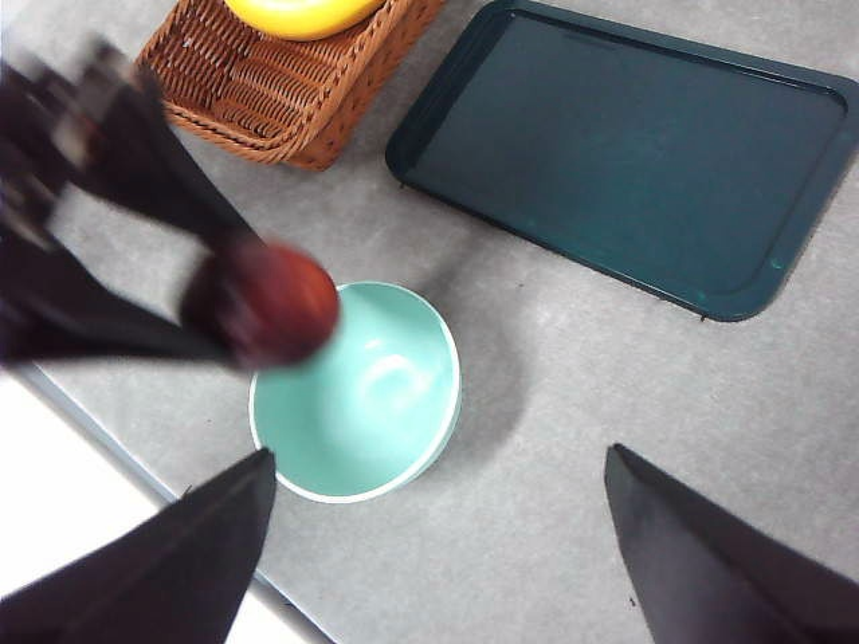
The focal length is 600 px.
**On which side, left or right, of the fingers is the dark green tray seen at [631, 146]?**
right

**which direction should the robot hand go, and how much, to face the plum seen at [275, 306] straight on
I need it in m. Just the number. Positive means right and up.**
(-0.058, 0.001)

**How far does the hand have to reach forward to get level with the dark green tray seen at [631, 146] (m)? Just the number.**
0.288

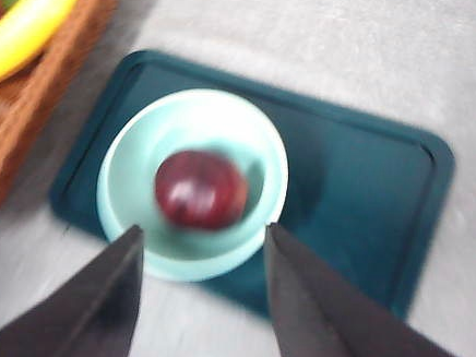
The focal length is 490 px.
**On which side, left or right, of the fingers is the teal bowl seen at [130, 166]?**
left

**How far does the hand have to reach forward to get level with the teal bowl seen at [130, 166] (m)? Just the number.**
0.201

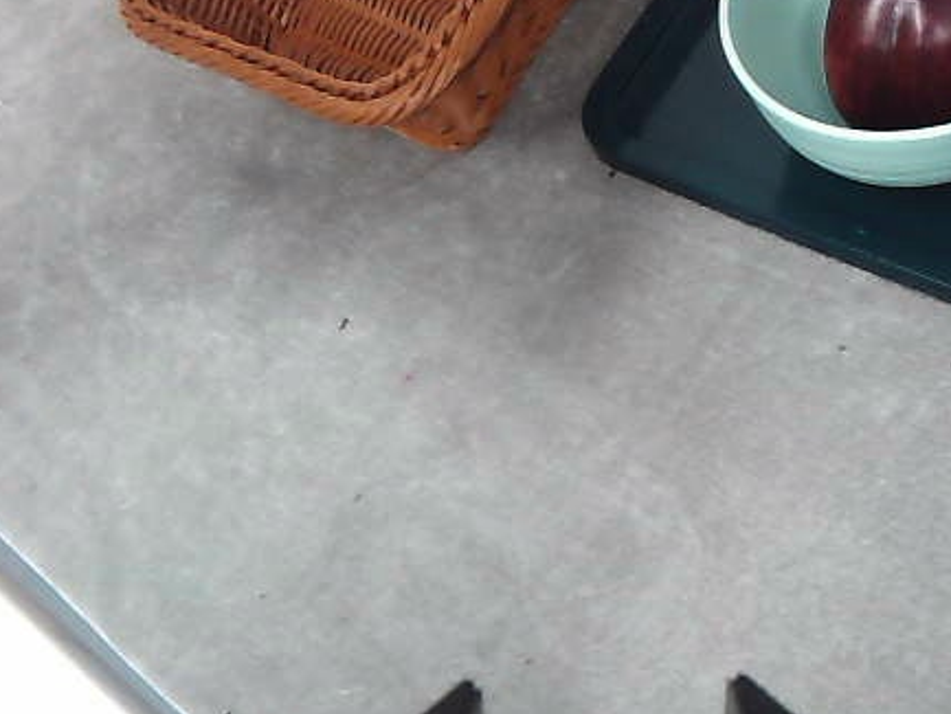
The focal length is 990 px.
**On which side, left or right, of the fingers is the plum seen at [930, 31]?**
right

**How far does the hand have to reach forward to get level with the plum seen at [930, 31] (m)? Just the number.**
0.211

